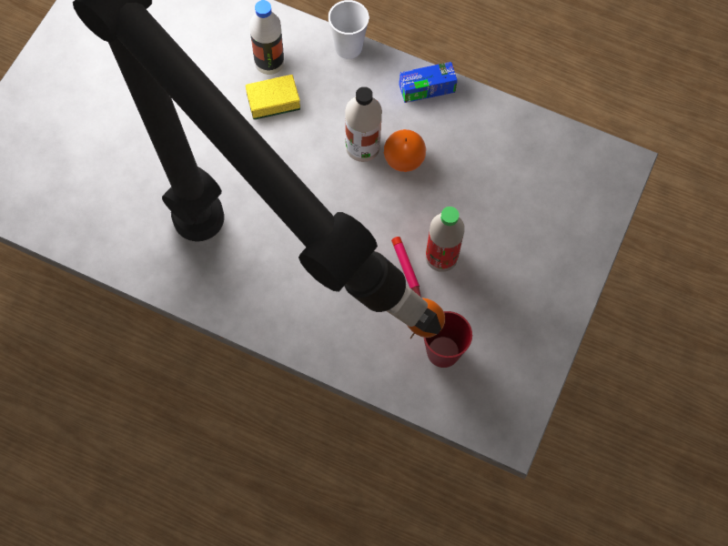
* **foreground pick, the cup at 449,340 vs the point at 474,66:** The cup at 449,340.
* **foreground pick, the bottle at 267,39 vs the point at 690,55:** The bottle at 267,39.
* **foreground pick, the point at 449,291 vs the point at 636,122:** The point at 449,291.
